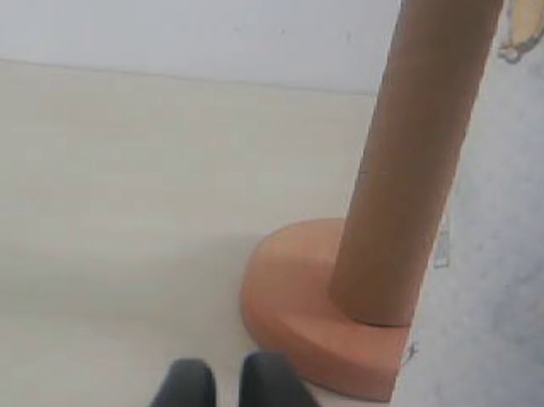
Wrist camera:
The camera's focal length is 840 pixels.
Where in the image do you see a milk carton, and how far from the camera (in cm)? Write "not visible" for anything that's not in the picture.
not visible

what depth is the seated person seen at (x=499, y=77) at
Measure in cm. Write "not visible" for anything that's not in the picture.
not visible

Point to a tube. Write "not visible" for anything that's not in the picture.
(x=425, y=99)

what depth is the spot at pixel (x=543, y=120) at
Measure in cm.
17.5

